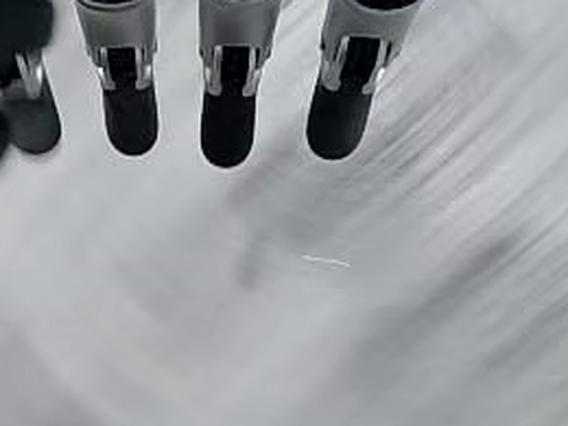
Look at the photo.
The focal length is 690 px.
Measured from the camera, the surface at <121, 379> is sixty-eight centimetres away.
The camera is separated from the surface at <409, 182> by sixty-nine centimetres.
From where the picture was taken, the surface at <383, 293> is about sixty-six centimetres away.
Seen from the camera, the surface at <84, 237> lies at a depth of seventy-three centimetres.
